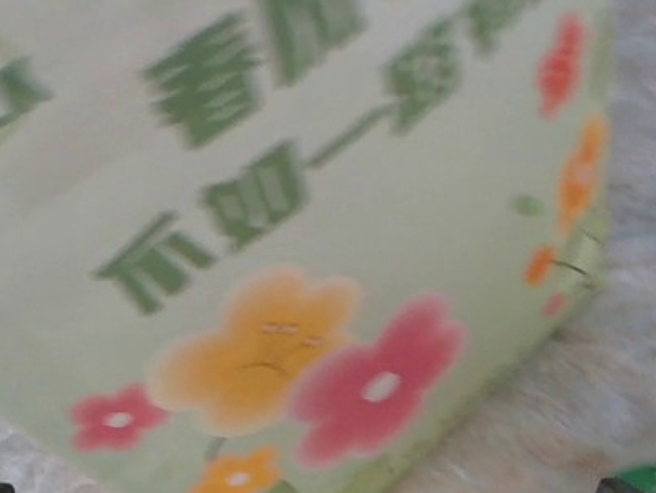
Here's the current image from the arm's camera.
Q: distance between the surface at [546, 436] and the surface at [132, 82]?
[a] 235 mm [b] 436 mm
a
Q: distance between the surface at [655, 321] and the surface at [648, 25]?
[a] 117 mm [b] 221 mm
b
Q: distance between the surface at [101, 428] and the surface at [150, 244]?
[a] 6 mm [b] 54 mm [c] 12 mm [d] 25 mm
b
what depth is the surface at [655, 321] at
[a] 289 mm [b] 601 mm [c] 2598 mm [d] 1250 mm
a
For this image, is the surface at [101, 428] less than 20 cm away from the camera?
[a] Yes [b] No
a
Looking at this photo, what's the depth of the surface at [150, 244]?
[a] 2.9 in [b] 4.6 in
b
